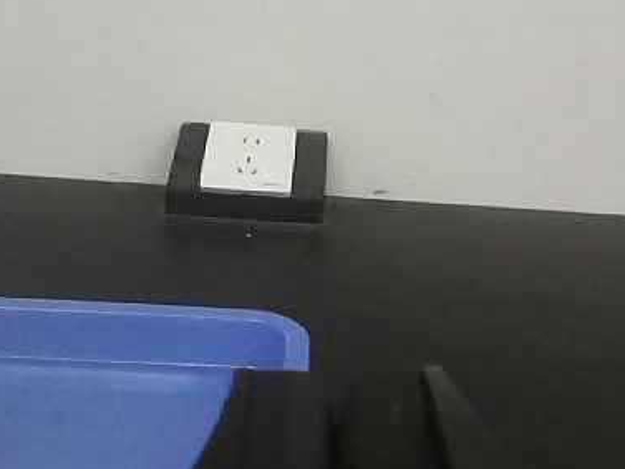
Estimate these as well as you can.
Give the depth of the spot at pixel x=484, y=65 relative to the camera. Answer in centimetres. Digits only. 81.7
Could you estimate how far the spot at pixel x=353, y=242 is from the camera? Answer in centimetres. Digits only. 74.0
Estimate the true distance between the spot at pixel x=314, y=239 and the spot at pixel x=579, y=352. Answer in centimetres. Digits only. 26.3
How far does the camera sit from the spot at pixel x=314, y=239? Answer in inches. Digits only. 29.2
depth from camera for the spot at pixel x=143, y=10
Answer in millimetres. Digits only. 804
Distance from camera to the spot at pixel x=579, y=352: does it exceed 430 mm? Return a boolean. True
